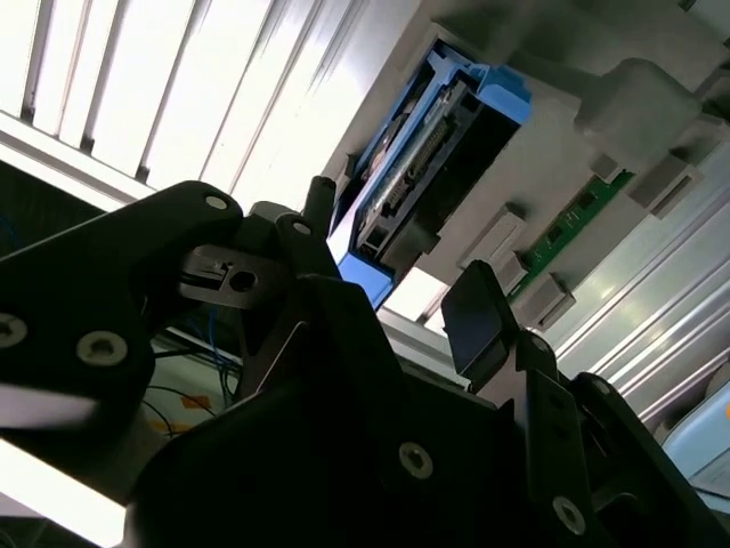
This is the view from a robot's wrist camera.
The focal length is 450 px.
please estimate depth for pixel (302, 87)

11.2 inches

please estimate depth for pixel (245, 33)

10.6 inches

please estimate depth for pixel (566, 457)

3.2 inches

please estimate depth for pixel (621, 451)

4.1 inches

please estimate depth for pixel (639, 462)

4.0 inches

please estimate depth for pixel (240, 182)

12.5 inches

